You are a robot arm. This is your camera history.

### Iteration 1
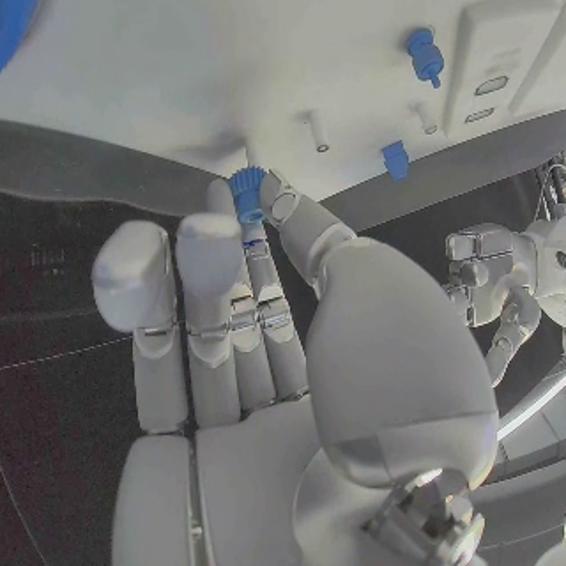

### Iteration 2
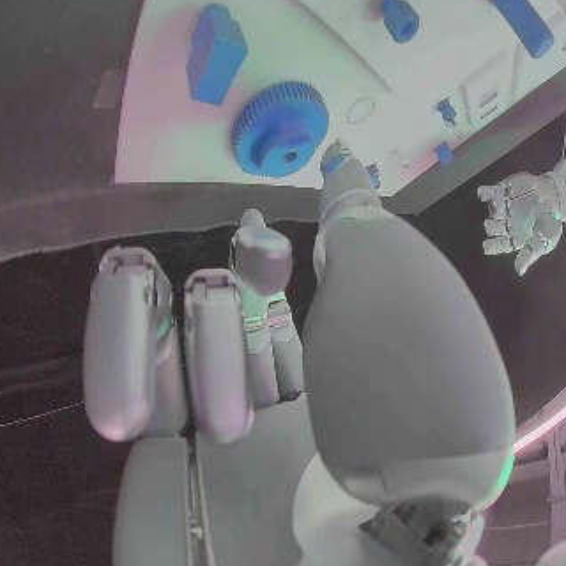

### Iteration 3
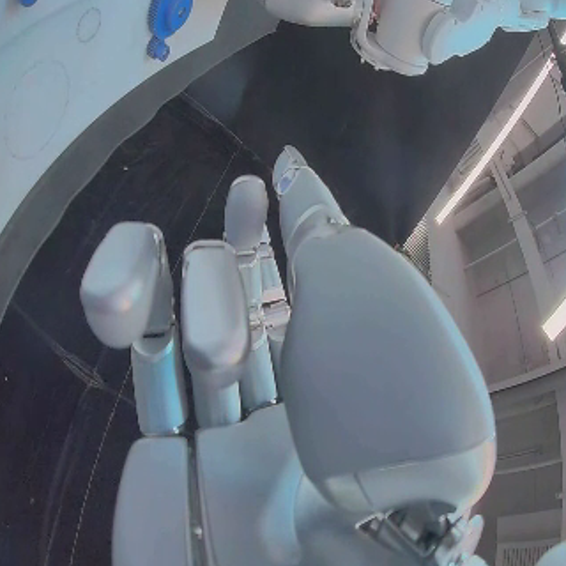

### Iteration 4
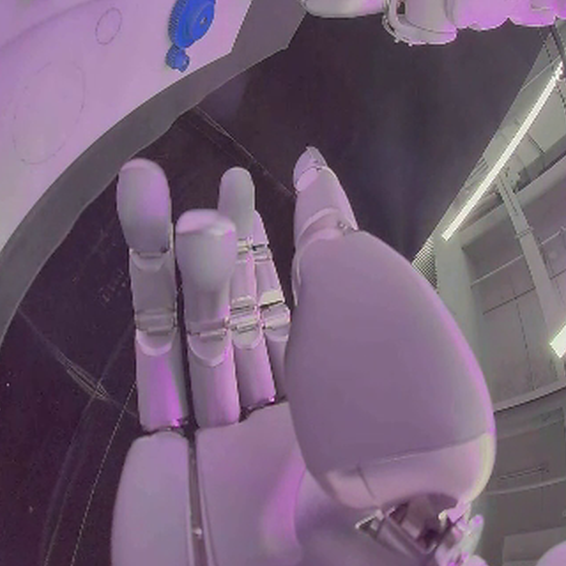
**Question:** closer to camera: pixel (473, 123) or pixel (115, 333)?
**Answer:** pixel (115, 333)

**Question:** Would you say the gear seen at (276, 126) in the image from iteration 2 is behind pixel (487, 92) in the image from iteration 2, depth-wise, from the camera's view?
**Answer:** nope

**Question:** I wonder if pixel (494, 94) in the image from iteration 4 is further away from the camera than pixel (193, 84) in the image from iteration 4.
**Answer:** yep

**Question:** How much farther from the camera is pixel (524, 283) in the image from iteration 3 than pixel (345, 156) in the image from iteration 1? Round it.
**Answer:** 153 cm

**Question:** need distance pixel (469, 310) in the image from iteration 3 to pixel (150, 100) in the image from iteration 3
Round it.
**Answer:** 292 cm

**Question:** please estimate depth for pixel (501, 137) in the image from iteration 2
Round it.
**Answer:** 30 cm

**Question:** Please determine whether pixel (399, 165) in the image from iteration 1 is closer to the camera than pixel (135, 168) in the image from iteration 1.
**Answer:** nope

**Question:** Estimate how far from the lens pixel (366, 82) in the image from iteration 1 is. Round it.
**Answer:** 10 cm

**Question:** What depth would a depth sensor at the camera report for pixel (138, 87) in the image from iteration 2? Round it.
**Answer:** 8 cm

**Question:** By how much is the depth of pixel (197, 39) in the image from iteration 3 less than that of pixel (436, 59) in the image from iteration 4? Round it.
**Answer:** 48 cm

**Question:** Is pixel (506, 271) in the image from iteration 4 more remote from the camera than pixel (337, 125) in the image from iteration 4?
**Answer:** yep

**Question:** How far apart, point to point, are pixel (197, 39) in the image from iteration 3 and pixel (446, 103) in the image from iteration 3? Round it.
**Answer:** 122 cm

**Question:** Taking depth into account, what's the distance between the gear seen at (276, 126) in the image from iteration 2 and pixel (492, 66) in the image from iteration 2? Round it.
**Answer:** 20 cm

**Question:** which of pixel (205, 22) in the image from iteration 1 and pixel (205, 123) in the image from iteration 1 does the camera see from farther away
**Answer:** pixel (205, 123) in the image from iteration 1

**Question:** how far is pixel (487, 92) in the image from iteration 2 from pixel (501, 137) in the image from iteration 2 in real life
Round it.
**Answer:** 27 cm

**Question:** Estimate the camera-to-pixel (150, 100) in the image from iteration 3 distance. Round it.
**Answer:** 27 cm

